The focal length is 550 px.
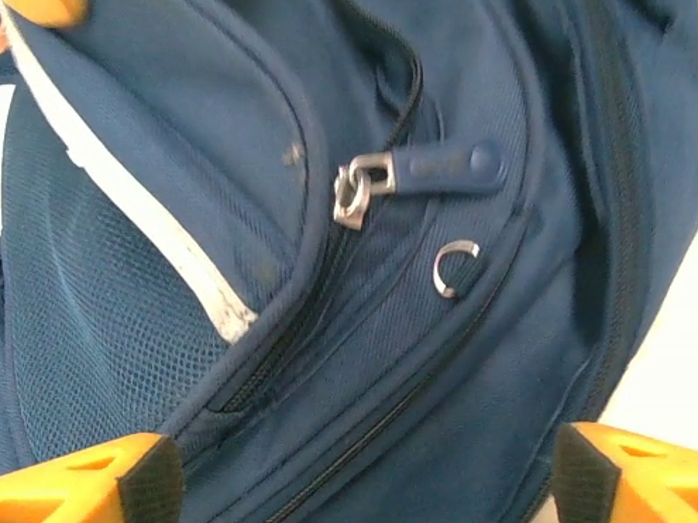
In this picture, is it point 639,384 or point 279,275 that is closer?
point 279,275

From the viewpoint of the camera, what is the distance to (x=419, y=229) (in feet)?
0.448

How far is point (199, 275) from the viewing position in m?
0.113

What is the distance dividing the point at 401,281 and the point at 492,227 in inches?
1.05

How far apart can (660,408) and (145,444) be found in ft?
0.516

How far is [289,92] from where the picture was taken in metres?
0.114

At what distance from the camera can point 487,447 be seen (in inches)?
5.99

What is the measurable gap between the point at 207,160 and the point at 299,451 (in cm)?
7.0

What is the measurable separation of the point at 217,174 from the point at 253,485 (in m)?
0.072

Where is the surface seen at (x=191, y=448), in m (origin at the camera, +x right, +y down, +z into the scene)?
(-0.034, 0.041, 0.121)

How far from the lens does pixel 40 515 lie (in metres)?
0.073

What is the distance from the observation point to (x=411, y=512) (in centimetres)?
15.4

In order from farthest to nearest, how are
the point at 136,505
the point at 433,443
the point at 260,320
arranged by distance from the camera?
the point at 433,443 > the point at 260,320 > the point at 136,505

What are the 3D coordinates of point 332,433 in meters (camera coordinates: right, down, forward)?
(-0.004, 0.040, 0.130)

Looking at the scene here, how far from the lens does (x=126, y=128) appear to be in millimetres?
122

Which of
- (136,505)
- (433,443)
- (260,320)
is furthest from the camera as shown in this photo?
(433,443)

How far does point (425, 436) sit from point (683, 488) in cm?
8.6

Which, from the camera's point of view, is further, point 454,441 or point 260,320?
point 454,441

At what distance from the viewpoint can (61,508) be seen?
69mm

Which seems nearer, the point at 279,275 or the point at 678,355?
the point at 279,275

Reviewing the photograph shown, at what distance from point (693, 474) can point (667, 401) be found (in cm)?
11.7

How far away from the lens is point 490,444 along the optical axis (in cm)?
15.2

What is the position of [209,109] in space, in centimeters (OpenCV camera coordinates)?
(-3.1, -3.4, 12.3)
